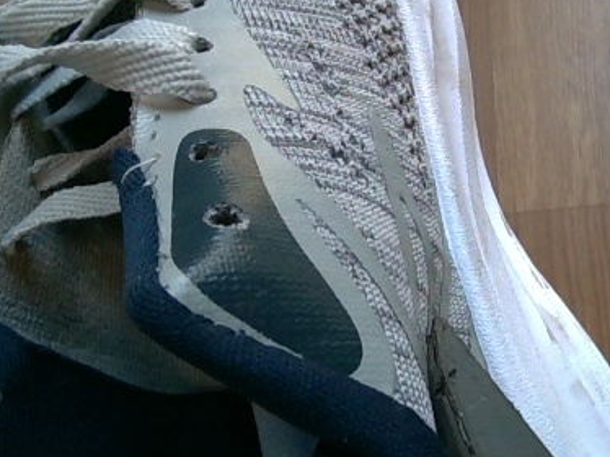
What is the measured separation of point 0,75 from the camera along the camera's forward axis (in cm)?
11.4

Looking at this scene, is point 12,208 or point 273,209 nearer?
point 273,209

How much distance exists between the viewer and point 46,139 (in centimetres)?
11.7

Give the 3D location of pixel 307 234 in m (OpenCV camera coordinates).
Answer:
(0.000, 0.001, 0.078)

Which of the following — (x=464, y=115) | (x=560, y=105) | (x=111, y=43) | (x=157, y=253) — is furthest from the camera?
(x=560, y=105)

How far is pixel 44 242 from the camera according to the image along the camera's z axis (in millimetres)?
112

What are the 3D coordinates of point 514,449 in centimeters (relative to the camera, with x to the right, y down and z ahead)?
(2.2, 2.3, 6.8)

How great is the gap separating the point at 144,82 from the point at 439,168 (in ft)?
0.208

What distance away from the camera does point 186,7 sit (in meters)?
0.111

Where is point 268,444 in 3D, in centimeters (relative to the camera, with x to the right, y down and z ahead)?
(-0.4, 2.6, 8.1)

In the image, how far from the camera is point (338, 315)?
0.241 feet

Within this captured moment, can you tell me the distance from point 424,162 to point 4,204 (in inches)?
2.88

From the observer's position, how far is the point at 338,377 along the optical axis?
0.069 m

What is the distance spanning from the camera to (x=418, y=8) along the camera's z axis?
14.4cm

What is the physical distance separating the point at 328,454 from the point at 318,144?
0.043m

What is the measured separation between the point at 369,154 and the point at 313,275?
31 mm

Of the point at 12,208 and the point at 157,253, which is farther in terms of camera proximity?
the point at 12,208

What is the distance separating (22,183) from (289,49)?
51 mm

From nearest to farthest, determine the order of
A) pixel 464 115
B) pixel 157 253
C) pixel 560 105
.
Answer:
pixel 157 253 → pixel 464 115 → pixel 560 105

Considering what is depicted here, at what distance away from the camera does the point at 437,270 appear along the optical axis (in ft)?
0.348

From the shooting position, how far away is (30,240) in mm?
112
